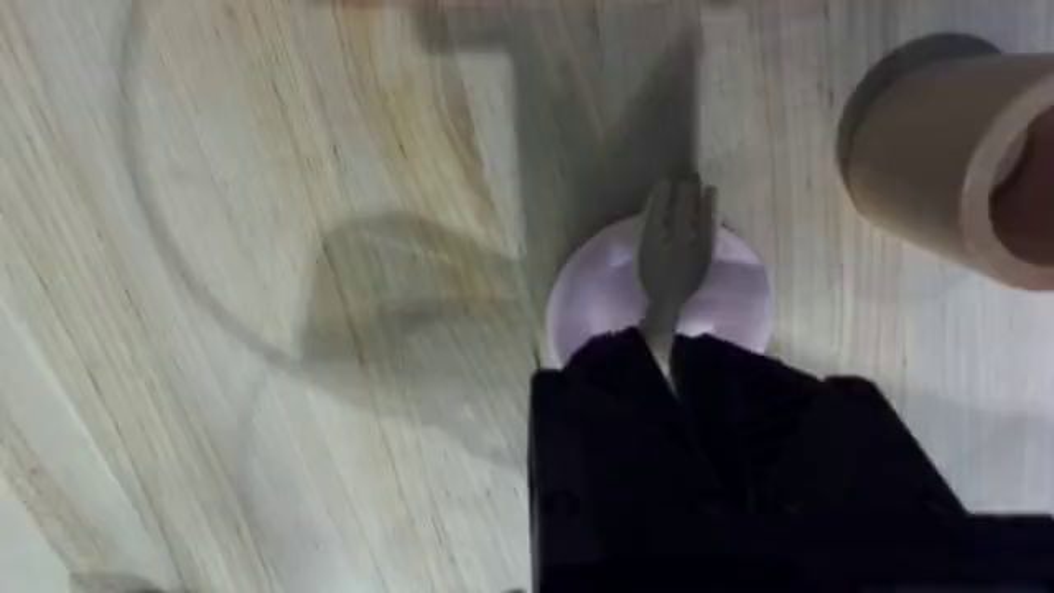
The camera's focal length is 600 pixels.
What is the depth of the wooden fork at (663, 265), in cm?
19.7
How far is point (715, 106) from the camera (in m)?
0.196
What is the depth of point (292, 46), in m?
0.190
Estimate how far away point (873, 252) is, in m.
0.213
